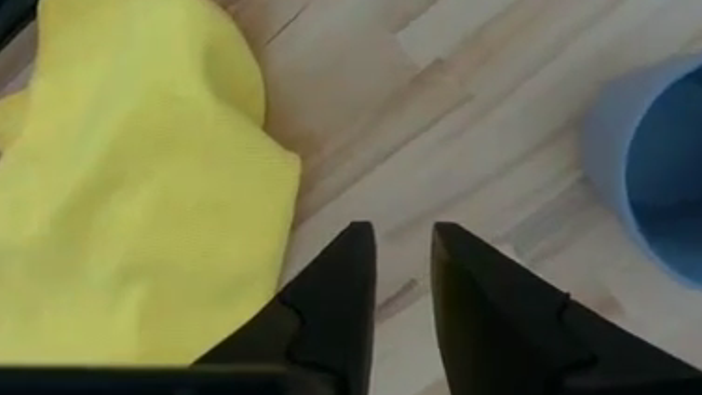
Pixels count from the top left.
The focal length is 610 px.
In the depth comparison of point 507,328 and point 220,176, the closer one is point 507,328.
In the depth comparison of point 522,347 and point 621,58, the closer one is point 522,347.
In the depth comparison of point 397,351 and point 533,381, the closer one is point 533,381.
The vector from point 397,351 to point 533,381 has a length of 11.1 inches.
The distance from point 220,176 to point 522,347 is 9.4 inches.
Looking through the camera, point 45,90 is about 12.3 inches away.
